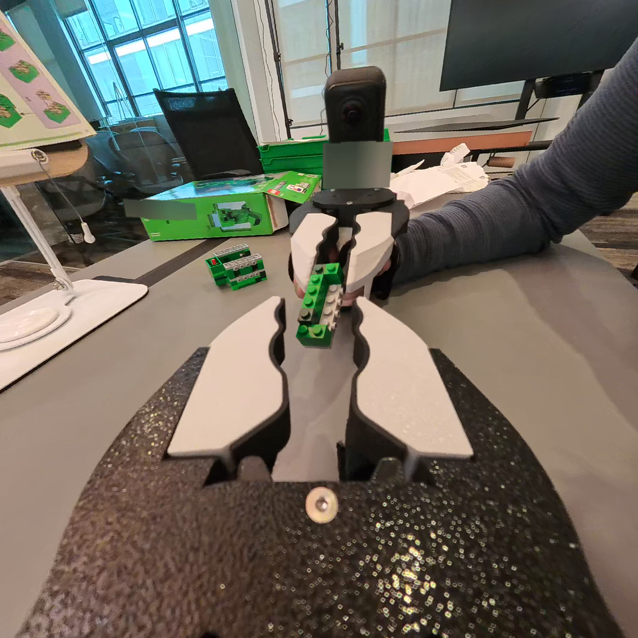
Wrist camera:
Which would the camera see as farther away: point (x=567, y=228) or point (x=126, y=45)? point (x=126, y=45)
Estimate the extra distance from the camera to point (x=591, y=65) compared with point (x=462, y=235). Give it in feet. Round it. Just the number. 5
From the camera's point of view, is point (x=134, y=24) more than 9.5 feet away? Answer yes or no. yes
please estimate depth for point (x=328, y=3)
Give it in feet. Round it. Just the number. 10
